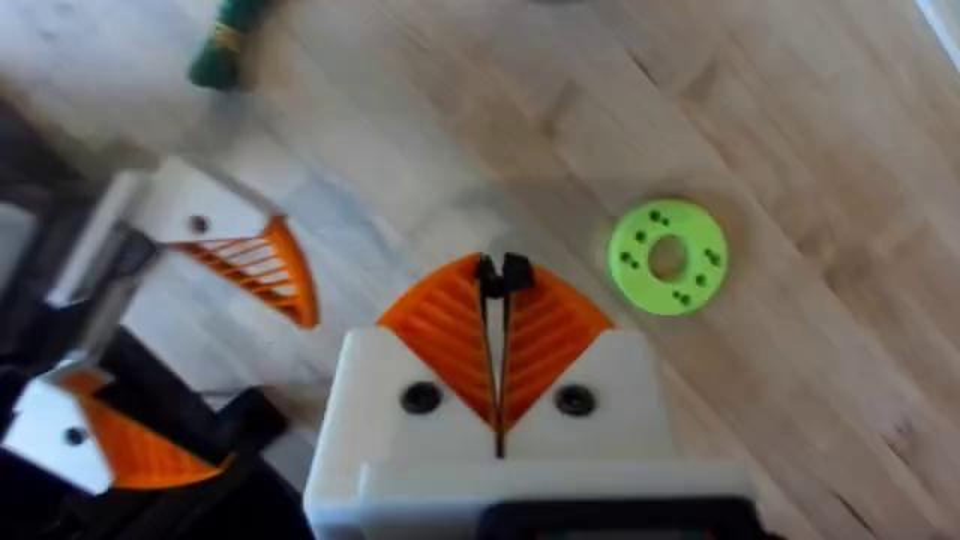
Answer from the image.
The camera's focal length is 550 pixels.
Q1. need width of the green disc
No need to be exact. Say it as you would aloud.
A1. nine centimetres

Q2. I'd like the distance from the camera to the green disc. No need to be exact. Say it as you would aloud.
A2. forty-three centimetres

